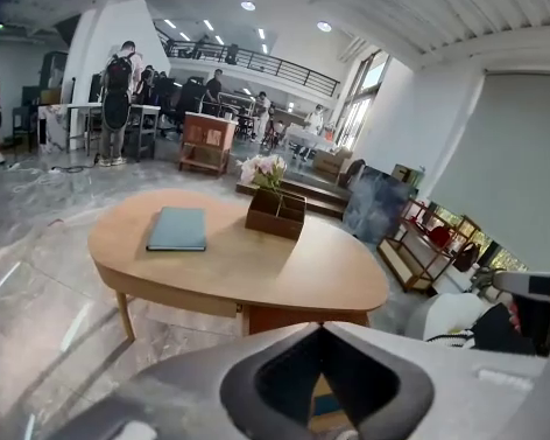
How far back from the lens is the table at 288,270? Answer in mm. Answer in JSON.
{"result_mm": 464}
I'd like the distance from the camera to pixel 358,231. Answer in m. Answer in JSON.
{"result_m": 1.717}
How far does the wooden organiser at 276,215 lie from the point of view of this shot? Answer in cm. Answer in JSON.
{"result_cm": 58.7}
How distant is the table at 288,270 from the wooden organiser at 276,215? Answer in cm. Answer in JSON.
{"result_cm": 19.6}
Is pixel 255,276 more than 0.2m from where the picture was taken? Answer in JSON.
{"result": true}
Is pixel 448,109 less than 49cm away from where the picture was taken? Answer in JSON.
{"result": false}
